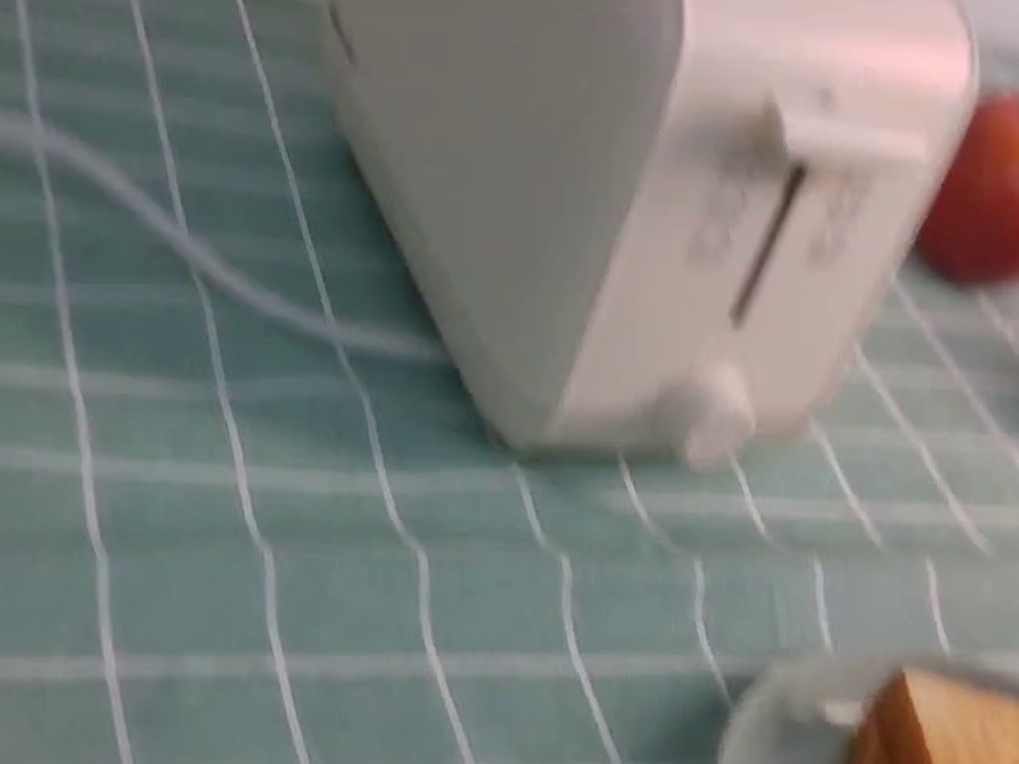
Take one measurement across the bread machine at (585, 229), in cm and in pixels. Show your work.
Actual size: about 17.8 cm
Edge pixels: (390, 229), (918, 229)
Size in the image = 918 - 390 = 528 px
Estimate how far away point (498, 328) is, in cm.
46.4
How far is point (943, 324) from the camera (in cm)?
66.3
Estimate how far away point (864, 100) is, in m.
0.408
